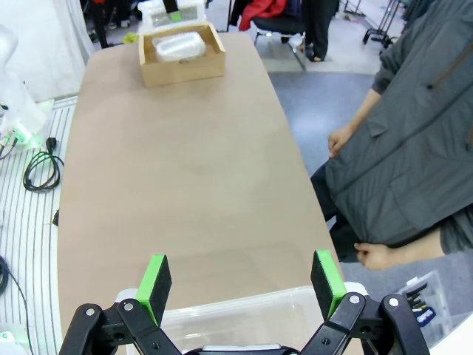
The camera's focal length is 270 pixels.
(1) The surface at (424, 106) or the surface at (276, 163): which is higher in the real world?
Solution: the surface at (424, 106)
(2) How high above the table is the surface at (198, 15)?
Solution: 224mm
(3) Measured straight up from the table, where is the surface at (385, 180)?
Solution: 74mm
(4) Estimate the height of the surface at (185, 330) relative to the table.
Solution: 0mm
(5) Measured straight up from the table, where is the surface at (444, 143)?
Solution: 243mm
